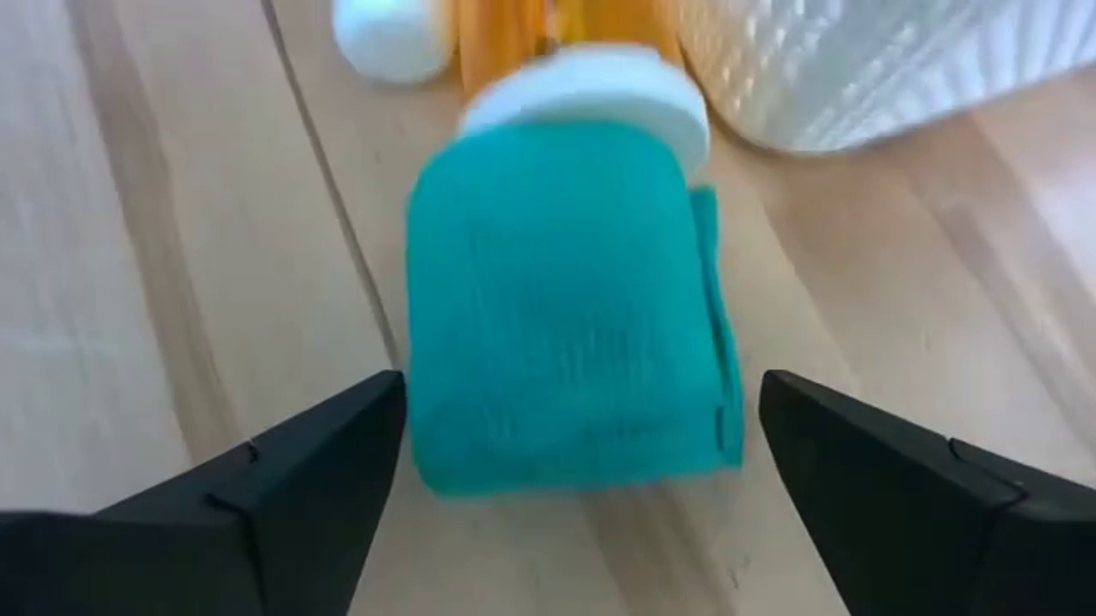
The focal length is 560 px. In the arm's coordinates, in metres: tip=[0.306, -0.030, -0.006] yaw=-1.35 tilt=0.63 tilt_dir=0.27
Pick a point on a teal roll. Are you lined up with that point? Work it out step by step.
Teal roll: at (565, 334)
Spot straight below the gripper: (598, 402)
Offset right in the picture ≈ -0.006 m
Offset up in the picture ≈ 0.006 m
Picture right, in the arm's axes = (cos(yaw), sin(yaw)) = (cos(-1.35), sin(-1.35)) = (0.219, -0.976)
Picture up, in the arm's axes = (-sin(yaw), cos(yaw)) = (0.976, 0.219)
Move = offset right × picture right + offset up × picture up = -0.006 × (0.219, -0.976) + 0.006 × (0.976, 0.219) = (0.005, 0.007) m
Target = tip + move = (0.306, -0.030) + (0.005, 0.007) = (0.311, -0.023) m
Length of the move = √(0.005² + 0.007²) = 0.009 m
Lined up (within 0.02 m)? 0.009 < 0.02, so yes
